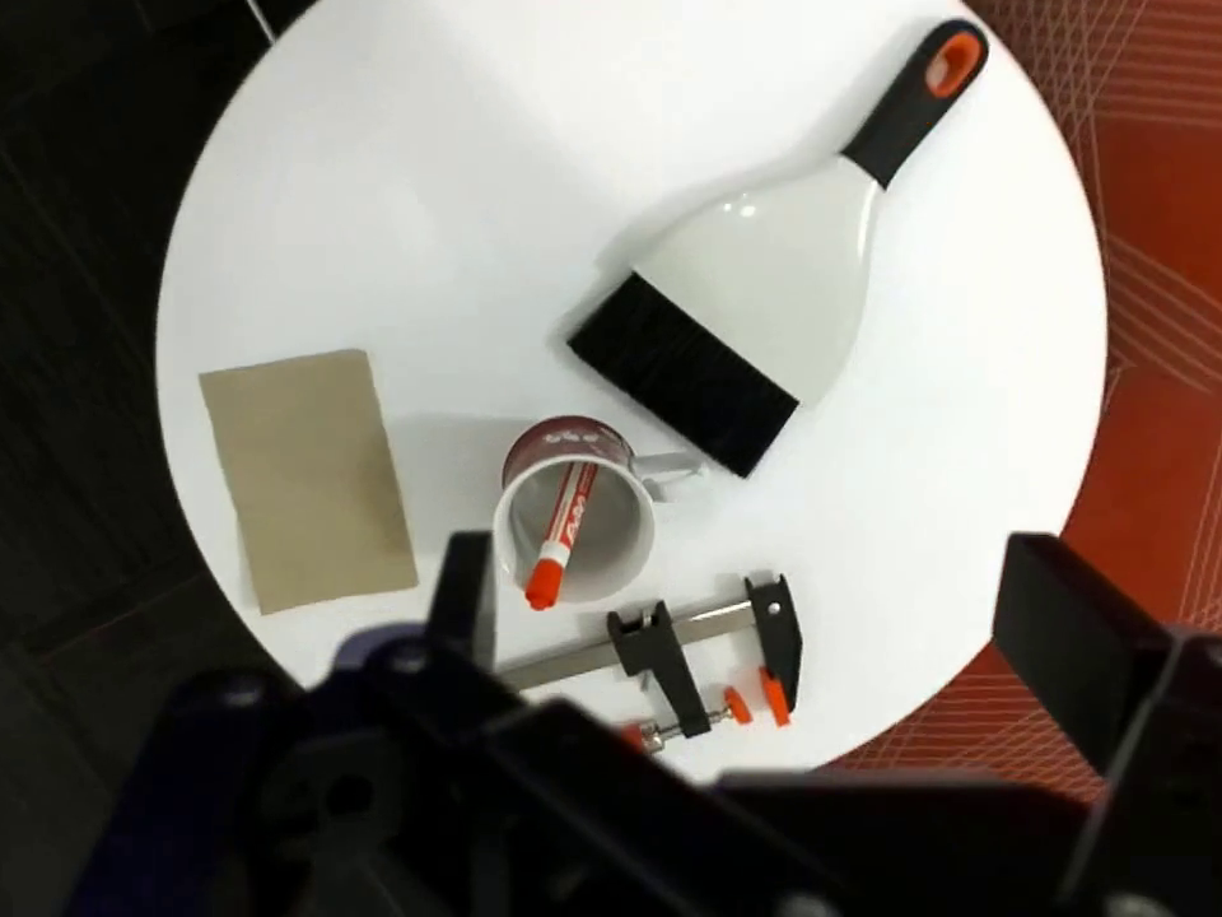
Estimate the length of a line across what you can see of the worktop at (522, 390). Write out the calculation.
Actual size ≈ 60.7 cm
Edges: (157, 390), (1101, 390)
Size in pixels = 1101 - 157 = 944 px
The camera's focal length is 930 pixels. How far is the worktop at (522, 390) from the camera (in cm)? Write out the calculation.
Distance = focal length × actual size / size in pixels = 930 × 60.7 / 944 = 59.8 cm
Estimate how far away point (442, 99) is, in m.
0.539
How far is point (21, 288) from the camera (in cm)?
122.0
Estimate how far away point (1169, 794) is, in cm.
8.5
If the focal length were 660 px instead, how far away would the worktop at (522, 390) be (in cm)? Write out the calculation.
Distance = focal length × actual size / size in pixels = 660 × 60.7 / 944 = 42.4 cm
